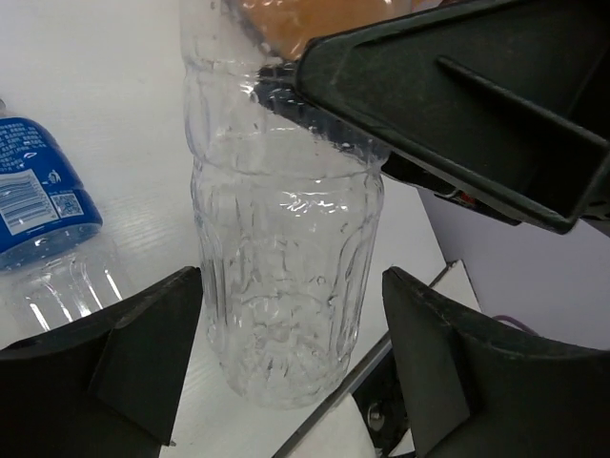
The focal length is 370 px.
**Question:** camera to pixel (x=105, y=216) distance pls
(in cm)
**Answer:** 27 cm.

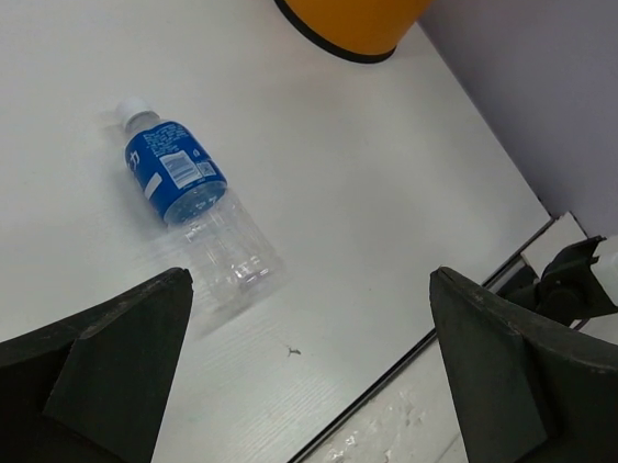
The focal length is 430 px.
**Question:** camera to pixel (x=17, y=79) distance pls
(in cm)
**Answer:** 38 cm.

